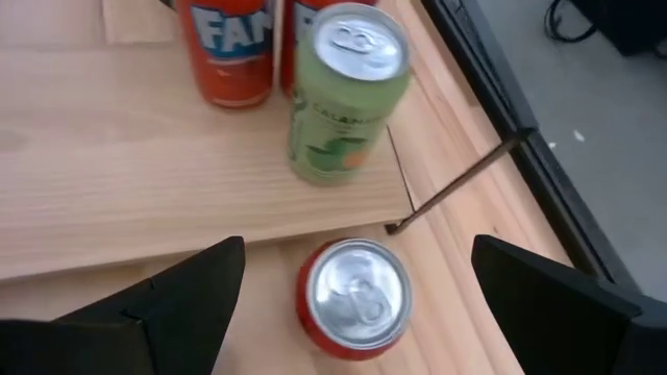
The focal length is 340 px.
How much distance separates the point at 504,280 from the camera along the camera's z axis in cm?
8.9

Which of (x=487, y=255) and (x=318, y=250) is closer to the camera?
(x=487, y=255)

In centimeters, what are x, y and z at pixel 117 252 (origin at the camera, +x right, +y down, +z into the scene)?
(-14.5, 4.3, 22.7)

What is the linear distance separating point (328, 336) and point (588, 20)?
2.510 meters

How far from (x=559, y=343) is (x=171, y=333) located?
0.266 feet

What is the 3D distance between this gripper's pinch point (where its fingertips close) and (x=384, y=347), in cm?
7.3

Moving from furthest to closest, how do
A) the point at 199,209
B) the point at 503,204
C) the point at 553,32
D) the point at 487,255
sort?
the point at 553,32 > the point at 503,204 > the point at 199,209 > the point at 487,255

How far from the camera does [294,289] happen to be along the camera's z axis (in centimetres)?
27.9

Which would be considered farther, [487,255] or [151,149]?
[151,149]

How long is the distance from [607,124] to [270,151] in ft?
6.498

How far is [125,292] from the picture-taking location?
6.8cm

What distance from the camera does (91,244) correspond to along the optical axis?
0.226 metres

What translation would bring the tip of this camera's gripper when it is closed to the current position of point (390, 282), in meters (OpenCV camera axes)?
(0.019, 0.029, 0.062)

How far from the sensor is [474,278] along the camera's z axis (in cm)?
31.1

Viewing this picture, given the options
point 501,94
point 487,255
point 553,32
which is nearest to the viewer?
point 487,255

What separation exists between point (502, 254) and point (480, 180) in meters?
0.292

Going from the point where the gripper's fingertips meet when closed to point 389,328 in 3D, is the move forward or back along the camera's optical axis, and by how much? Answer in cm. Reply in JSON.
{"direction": "forward", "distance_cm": 5.0}

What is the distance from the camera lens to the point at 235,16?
0.654ft

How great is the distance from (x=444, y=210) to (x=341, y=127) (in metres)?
0.183

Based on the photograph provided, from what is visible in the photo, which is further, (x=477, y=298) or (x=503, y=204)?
(x=503, y=204)

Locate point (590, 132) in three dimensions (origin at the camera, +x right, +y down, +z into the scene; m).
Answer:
(1.240, -0.272, 1.599)

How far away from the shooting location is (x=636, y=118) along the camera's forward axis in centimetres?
169.9

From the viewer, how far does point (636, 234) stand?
1401mm

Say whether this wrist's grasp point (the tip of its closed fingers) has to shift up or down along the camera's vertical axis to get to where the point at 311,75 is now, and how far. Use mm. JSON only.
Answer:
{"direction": "up", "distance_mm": 79}

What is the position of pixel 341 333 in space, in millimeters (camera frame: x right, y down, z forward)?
(5, 66, 155)

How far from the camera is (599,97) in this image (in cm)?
171.3

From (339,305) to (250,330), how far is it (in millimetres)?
131
